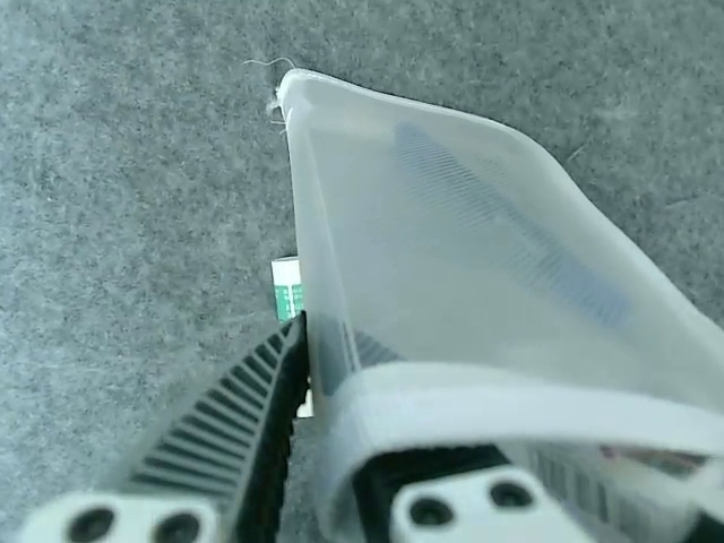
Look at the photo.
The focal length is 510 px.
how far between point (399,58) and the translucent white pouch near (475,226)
90 mm.

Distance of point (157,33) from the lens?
233 mm.

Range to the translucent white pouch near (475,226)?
252 mm.

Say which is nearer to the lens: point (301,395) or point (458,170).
Point (301,395).

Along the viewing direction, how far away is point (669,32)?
264 mm.

